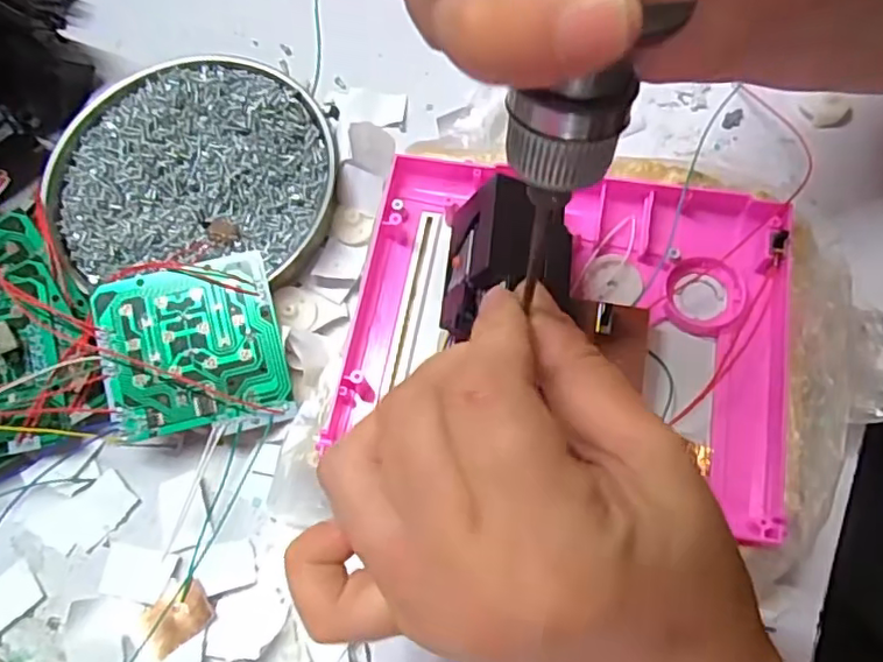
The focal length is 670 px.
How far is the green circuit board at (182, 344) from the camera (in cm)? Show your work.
Endpoints: (103, 369), (281, 331)
True span ≈ 7.6 cm
Span in pixels = √((281 − 103)² + (369 − 331)²) = 182 px
Distance = focal length × true span / span in pixels = 670 × 7.6 / 182 = 28.0 cm
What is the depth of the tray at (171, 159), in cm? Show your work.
Endpoints: (44, 171), (338, 171)
True span ≈ 14.2 cm
Span in pixels = 338 − 44 = 294 px
Distance = focal length × true span / span in pixels = 670 × 14.2 / 294 = 32.4 cm
